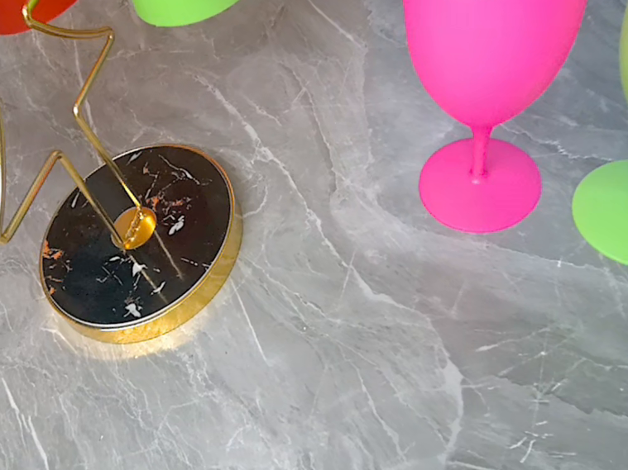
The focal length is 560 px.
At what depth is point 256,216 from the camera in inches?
16.13

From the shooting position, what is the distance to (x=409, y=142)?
0.42 metres

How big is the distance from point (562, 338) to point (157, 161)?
299 mm

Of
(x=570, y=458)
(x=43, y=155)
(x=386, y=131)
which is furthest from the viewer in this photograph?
(x=43, y=155)

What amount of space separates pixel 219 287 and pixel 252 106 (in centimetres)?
16.7

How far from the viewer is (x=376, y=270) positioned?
369 mm

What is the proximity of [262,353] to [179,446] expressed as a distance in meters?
0.07

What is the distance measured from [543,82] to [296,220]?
17.9 cm

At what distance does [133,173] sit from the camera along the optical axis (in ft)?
1.40

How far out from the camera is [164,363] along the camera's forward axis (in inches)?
14.00

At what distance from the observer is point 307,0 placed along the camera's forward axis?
21.29 inches

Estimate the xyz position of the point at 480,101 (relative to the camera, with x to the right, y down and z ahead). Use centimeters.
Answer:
(7.9, -6.1, 28.8)

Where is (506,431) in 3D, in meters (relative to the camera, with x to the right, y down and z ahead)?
(0.097, 0.096, 0.305)

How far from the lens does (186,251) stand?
0.38 m

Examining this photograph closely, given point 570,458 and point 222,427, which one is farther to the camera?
point 222,427

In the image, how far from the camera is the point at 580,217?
0.36 meters

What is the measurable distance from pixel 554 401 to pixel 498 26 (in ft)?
0.59

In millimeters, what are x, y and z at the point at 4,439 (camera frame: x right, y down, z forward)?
(-206, 127, 343)

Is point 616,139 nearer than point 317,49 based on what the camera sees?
Yes

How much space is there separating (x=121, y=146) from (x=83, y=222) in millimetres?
95

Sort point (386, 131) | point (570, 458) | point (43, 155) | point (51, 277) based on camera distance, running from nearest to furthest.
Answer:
point (570, 458) → point (51, 277) → point (386, 131) → point (43, 155)

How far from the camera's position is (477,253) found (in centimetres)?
36.5

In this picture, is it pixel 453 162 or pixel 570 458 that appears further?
pixel 453 162
